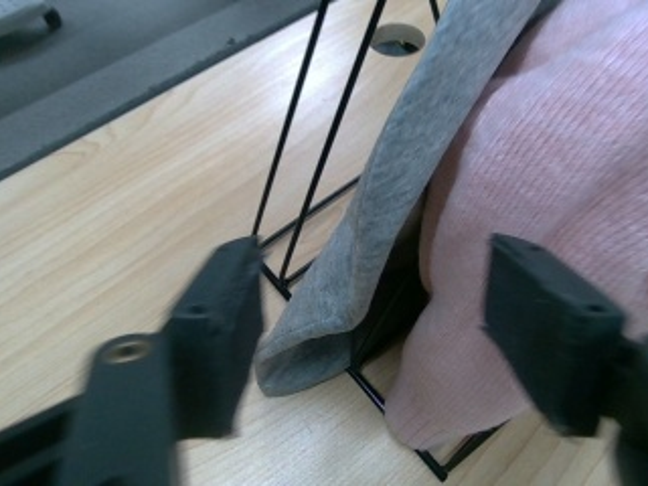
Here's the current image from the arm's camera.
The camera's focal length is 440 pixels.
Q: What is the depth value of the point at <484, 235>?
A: 9.5 cm
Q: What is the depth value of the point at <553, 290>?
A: 7.2 cm
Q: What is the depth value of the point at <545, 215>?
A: 9.2 cm
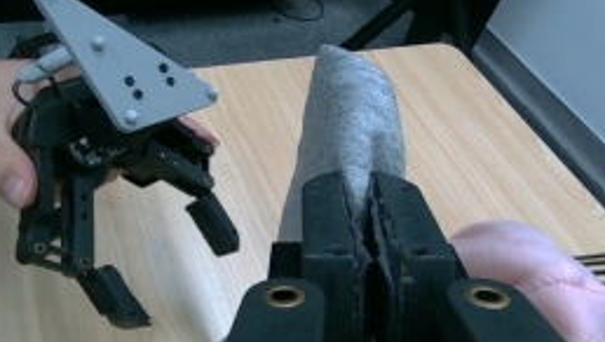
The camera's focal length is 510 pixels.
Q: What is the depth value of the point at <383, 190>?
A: 10.1 cm
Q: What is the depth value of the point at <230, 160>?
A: 49.3 cm
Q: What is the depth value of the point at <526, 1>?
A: 163.4 cm
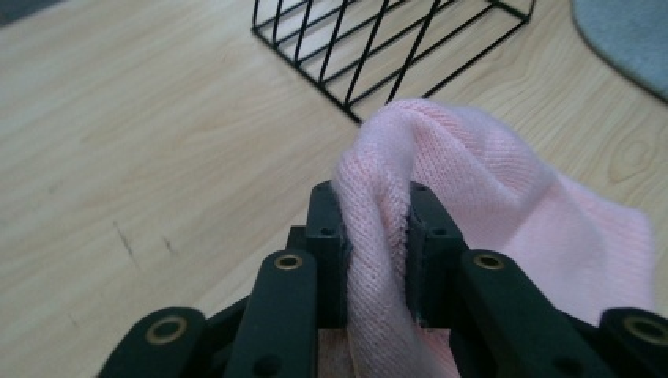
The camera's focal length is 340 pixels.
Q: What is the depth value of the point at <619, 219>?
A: 19.2 cm
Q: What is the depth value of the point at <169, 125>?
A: 26.1 cm
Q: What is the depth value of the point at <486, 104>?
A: 25.9 cm
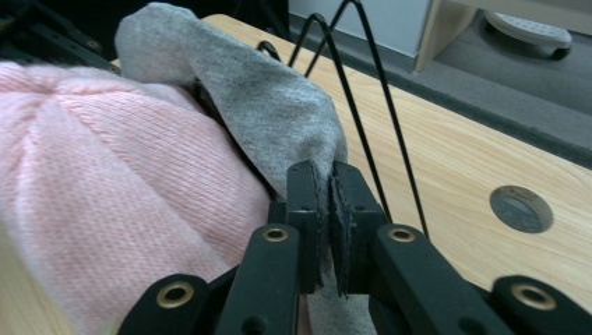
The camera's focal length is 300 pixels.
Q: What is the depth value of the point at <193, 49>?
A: 11.8 cm
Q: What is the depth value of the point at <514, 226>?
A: 25.8 cm
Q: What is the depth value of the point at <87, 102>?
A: 8.3 cm
